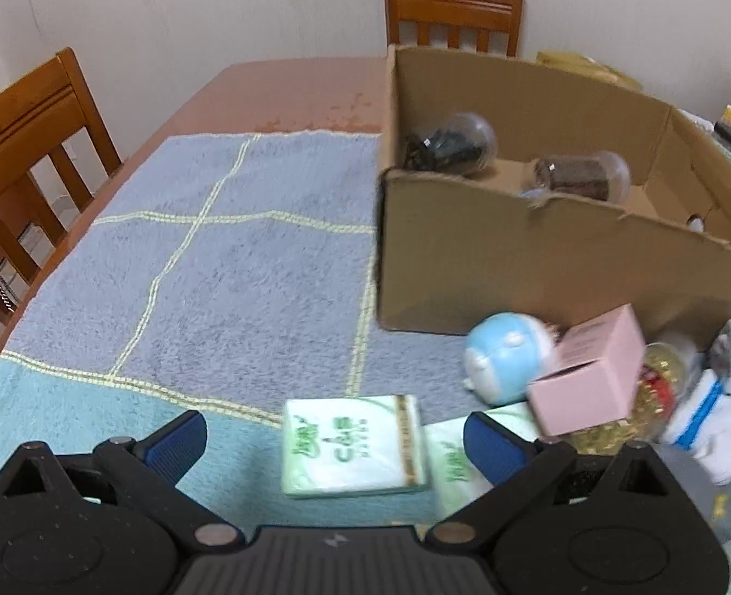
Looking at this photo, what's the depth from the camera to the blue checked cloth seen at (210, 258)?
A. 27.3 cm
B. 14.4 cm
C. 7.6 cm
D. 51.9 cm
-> A.
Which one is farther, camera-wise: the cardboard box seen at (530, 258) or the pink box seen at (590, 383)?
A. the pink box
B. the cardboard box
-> B.
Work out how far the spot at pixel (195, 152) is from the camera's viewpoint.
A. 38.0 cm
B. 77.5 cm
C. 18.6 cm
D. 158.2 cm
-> A.
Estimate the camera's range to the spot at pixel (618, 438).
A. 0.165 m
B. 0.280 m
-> A.
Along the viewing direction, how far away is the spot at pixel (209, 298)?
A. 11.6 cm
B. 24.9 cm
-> B.
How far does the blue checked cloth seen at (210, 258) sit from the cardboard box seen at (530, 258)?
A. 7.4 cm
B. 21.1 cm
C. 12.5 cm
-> B.
